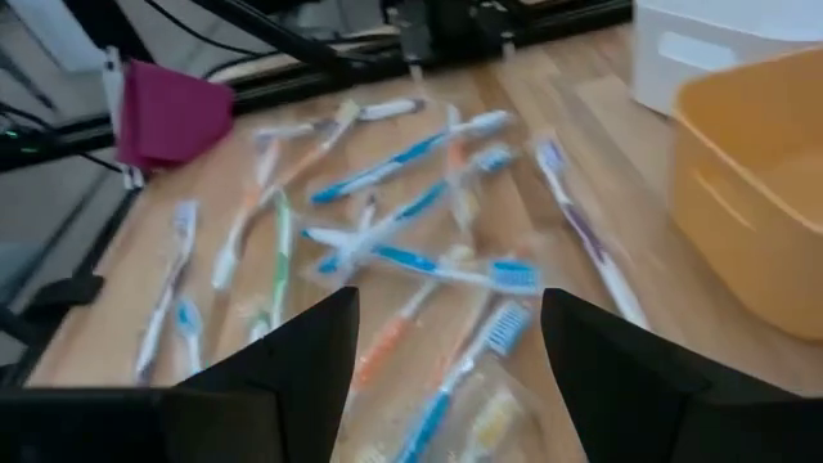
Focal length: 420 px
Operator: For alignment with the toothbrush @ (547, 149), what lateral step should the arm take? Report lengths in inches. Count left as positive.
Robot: -3.9
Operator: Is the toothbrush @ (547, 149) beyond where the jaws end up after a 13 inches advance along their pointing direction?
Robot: Nope.
